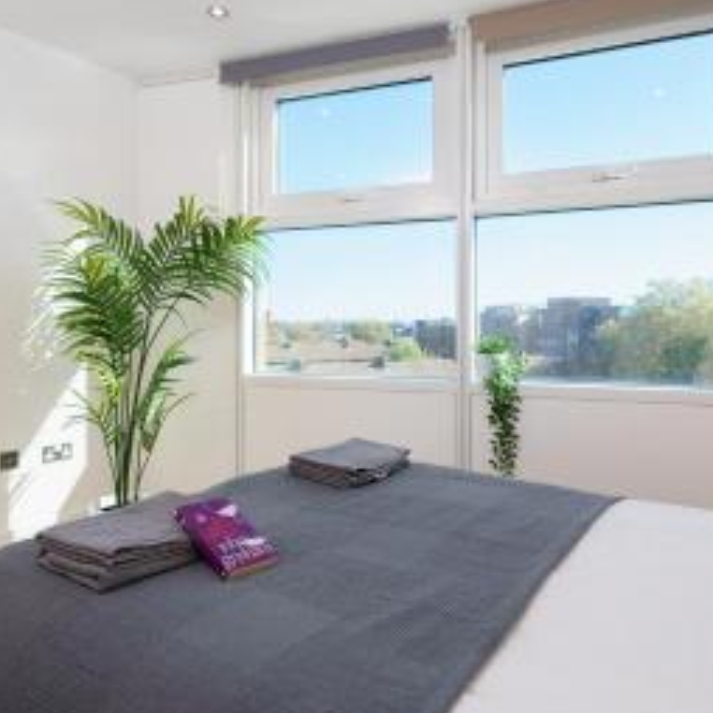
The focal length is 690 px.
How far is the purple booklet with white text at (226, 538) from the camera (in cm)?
133.7
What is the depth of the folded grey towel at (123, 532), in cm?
131.1
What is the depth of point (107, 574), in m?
1.244
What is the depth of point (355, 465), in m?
1.996
